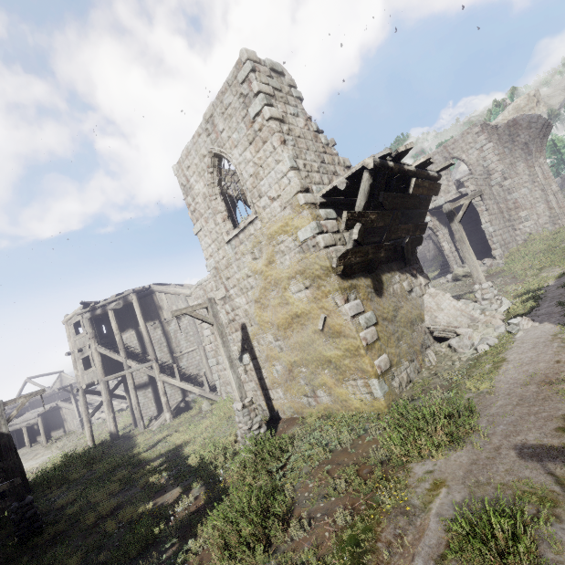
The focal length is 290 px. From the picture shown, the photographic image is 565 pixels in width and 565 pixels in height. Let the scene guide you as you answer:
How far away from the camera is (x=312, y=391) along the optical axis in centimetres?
944

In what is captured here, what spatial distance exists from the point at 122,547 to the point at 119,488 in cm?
468

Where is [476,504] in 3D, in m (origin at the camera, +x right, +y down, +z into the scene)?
(2.62, 2.99, 3.90)

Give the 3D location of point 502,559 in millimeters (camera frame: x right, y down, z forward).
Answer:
(2243, 2829, 2938)

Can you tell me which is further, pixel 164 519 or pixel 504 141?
pixel 504 141

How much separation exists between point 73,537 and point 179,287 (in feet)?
62.3

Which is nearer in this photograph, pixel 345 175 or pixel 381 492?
pixel 381 492

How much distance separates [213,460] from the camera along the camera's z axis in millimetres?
9836

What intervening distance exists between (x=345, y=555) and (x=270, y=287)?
7.08 metres

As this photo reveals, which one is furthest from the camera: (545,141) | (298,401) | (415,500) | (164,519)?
(545,141)

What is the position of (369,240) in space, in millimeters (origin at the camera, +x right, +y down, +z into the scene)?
(2573, -1247, 8675)

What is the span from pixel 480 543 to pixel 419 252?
57303mm

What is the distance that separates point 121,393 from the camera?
34.8m

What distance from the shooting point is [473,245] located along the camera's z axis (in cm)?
2643

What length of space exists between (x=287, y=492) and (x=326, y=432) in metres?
2.09

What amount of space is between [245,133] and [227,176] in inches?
211

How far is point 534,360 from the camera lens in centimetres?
679

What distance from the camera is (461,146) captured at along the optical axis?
25593mm

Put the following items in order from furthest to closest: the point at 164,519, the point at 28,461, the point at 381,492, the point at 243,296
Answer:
the point at 28,461
the point at 243,296
the point at 164,519
the point at 381,492

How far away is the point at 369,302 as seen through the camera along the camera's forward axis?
872cm

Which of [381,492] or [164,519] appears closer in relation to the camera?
[381,492]

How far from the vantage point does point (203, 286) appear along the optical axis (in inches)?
621

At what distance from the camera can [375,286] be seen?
926cm
